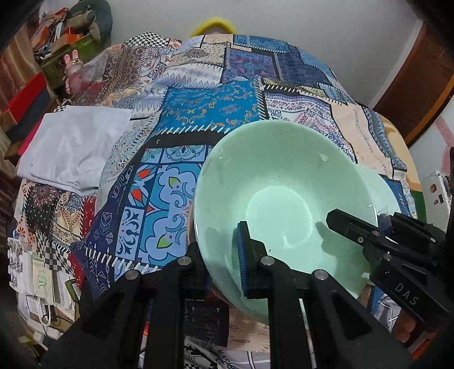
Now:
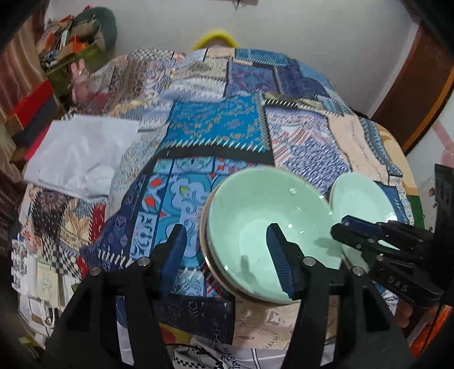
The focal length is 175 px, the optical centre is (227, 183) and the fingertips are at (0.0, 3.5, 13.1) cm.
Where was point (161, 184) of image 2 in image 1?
[149, 175]
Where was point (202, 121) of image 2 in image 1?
[195, 107]
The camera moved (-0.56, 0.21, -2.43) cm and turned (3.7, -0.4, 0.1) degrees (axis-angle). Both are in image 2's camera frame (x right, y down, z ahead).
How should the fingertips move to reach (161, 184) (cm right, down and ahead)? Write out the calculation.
Same point in image 1: (149, 175)
Lens distortion: too large to triangulate
Depth by eye ≈ 23.8 cm
Right of the camera ≈ -9.5 cm
Down from the camera ≈ 0.1 cm
Offset = (right, down, depth) - fingertips = (-9.5, 0.1, 23.8) - (0.0, 3.5, 13.1) = (-9.5, -3.4, 10.7) cm
If I closed now, would that point be between the fingertips? no
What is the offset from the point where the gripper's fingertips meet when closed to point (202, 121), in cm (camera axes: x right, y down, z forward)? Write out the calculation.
Same point in image 1: (195, 107)
Lens distortion: small
With the camera's turn undone = (195, 107) rotated by (-3.7, 0.4, -0.1) degrees = (197, 120)
Parallax in x = 197 - 202 = -5 px, too small to triangulate
Depth by eye ≈ 31.1 cm
Right of the camera ≈ -4.7 cm
Down from the camera ≈ -11.6 cm
Offset = (right, down, depth) - fingertips = (-4.7, -11.6, 31.1) - (0.0, 3.5, 13.1) = (-4.7, -15.1, 18.0) cm
If I closed now, would that point be between the fingertips? no
